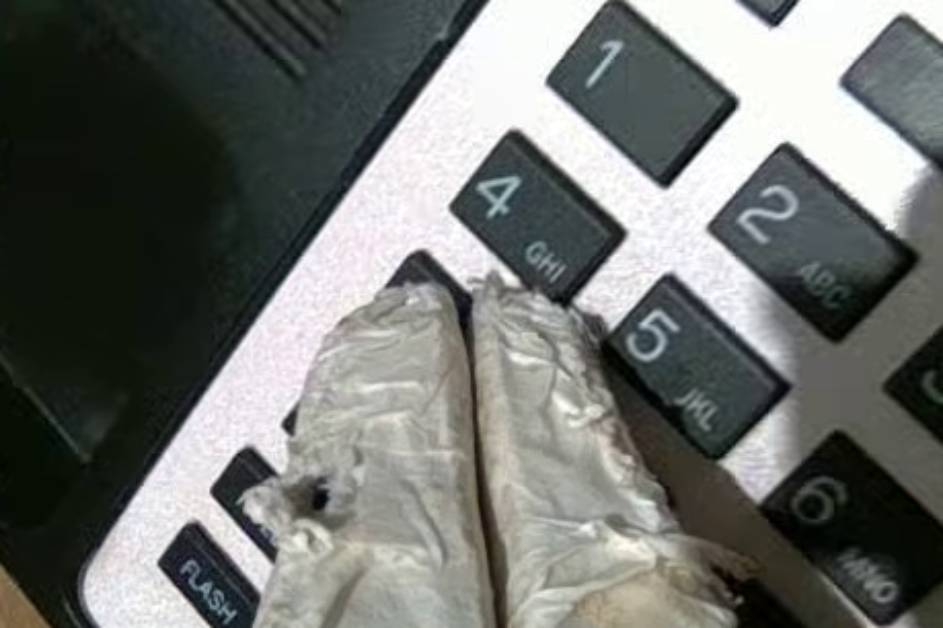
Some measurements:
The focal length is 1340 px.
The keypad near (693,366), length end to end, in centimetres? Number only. 1.5
